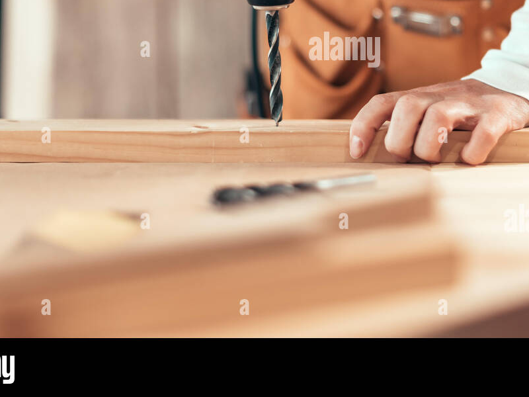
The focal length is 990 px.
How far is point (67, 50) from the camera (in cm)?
118.2
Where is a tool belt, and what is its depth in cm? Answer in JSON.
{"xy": [461, 45], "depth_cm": 91.5}
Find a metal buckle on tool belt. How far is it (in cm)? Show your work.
Pixel: (427, 22)
Endpoints: (390, 15), (463, 28)
Apparent span = √((463 - 390)² + (28 - 15)²) = 74 px
Physical span ≈ 6.8 cm
Depth = focal length × physical span / apparent span = 990 × 6.8 / 74 = 91.0 cm
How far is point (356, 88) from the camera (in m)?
0.941
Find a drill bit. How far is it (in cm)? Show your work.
Pixel: (274, 65)
Endpoints: (272, 10), (276, 126)
Apparent span = √((276 - 272)² + (126 - 10)²) = 116 px
Physical span ≈ 8.0 cm
Depth = focal length × physical span / apparent span = 990 × 8.0 / 116 = 68.3 cm
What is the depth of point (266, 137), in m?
0.704
